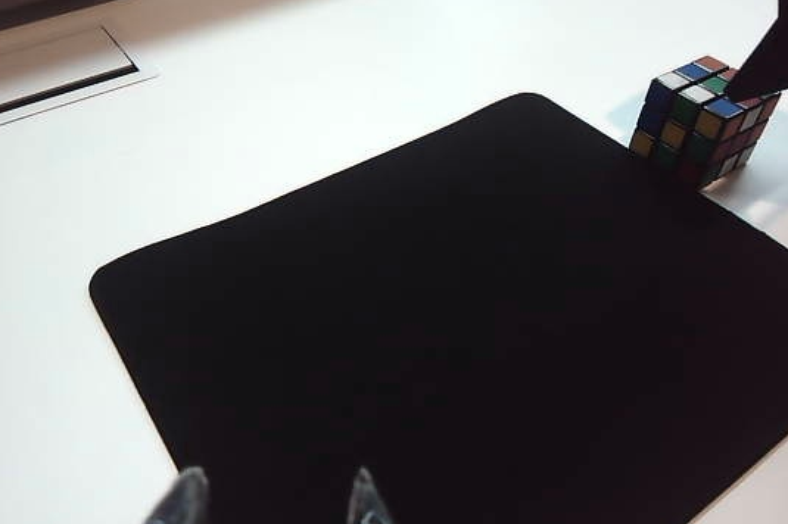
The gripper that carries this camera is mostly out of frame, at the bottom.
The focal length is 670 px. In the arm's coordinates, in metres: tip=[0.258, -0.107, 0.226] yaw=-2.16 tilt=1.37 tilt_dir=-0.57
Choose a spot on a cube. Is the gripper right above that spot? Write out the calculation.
Cube: at (698, 134)
Going straight down, the gripper lands: below the picture
Offset right in the picture: about 0.224 m
Offset up in the picture: about 0.327 m
Picture right, in the arm's axes = (cos(yaw), sin(yaw)) = (cos(-2.16), sin(-2.16)) = (-0.556, -0.831)
Picture up, in the arm's axes = (-sin(yaw), cos(yaw)) = (0.831, -0.556)
Move = offset right * picture right + offset up * picture up = 0.224 * (-0.556, -0.831) + 0.327 * (0.831, -0.556) = (0.147, -0.368) m
Goal = tip + move = (0.258, -0.107) + (0.147, -0.368) = (0.405, -0.475) m
Length of the move = sqrt(0.147^2 + (-0.368)^2) = 0.396 m
Lined up (within 0.02 m)? 0.396 >= 0.02, so no
